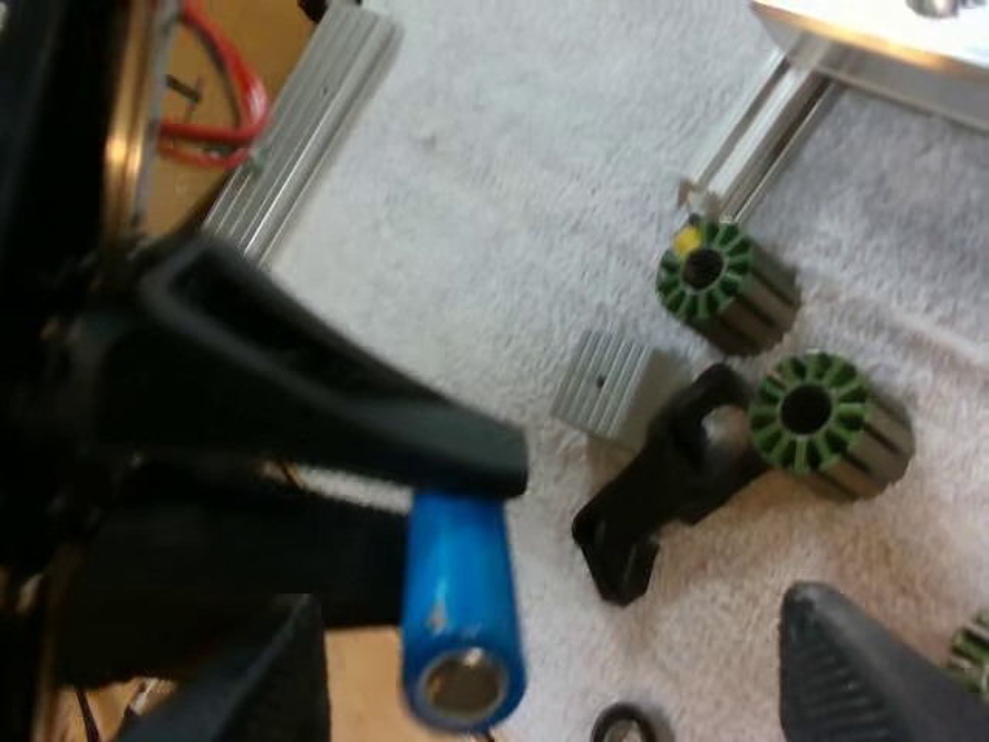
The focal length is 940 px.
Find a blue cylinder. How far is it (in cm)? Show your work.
Position in the image: (461, 645)
Endpoints: (404, 612), (516, 612)
Size in pixels = 516 - 404 = 112 px
Real size ≈ 1.7 cm
Distance = focal length × real size / size in pixels = 940 × 1.7 / 112 = 14.3 cm
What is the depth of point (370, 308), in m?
0.533
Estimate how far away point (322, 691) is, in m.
0.113
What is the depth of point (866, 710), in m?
0.091
